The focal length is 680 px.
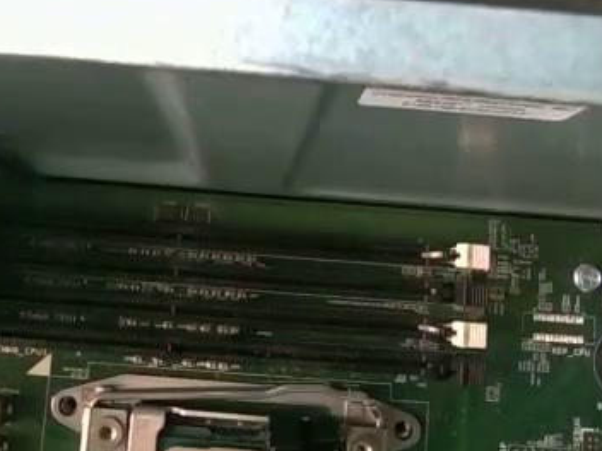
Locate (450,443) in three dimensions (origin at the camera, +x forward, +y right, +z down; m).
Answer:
(0.197, 0.042, 0.061)

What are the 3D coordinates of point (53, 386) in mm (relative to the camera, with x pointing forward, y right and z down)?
(188, -69, 45)

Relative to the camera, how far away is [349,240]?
7.71 inches

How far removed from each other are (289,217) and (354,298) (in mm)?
29

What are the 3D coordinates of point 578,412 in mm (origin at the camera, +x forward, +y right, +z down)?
(201, 79, 53)

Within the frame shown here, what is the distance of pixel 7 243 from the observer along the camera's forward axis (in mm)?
189

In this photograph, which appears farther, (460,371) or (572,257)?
(572,257)

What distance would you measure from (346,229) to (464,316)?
40mm

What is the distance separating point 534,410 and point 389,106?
13.1cm

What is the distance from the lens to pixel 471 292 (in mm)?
185

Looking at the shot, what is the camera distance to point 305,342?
19.4 cm

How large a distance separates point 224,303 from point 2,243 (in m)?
0.065

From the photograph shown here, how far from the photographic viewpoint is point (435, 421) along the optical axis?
0.646 feet

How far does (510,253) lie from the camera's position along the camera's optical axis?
202 mm

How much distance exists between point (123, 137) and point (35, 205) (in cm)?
6.0

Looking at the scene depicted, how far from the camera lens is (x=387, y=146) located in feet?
0.426

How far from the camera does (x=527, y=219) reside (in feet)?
0.649

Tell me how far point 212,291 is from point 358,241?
0.143 feet

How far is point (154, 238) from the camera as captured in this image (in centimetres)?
19.3
